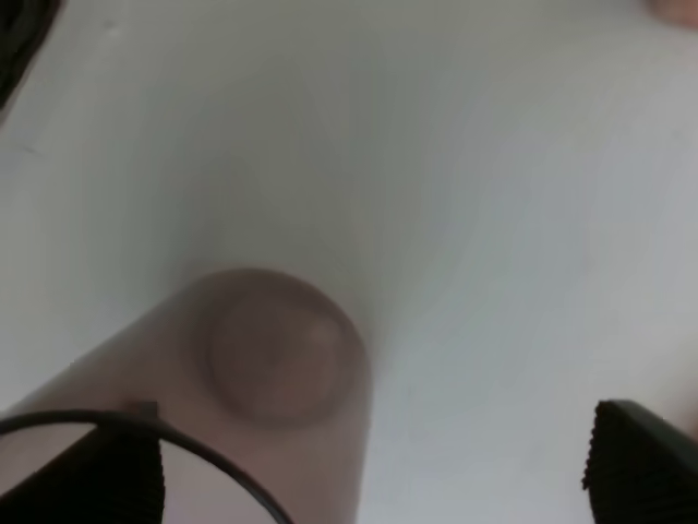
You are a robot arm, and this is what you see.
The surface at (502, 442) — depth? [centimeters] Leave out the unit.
18.8
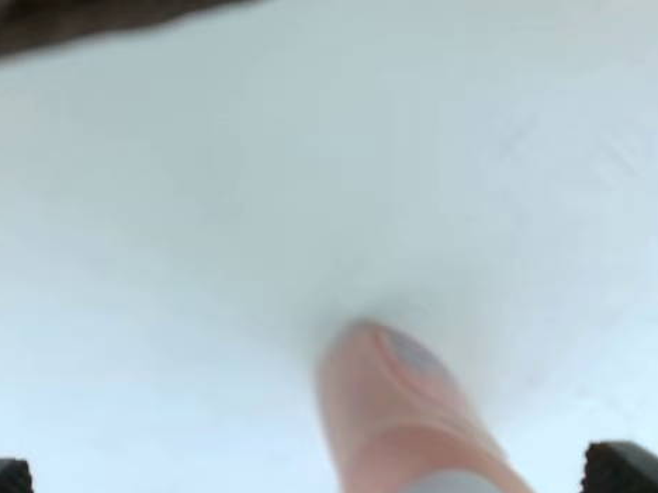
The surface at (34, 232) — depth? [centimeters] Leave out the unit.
24.5
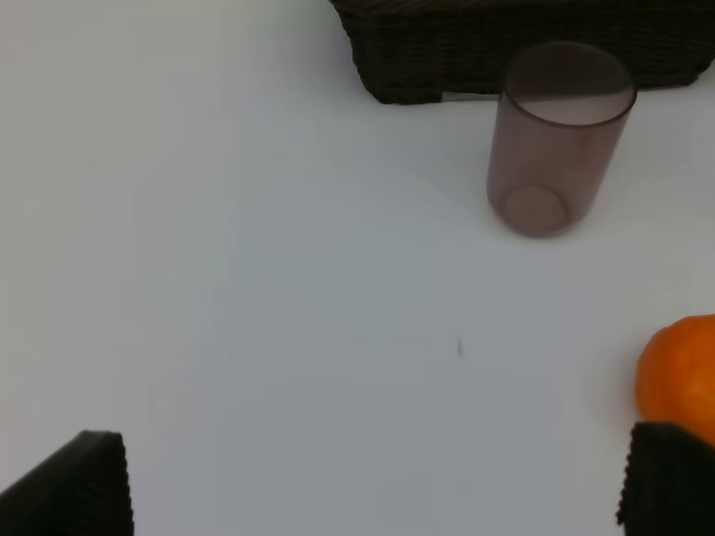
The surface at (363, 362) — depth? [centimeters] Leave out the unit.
41.8
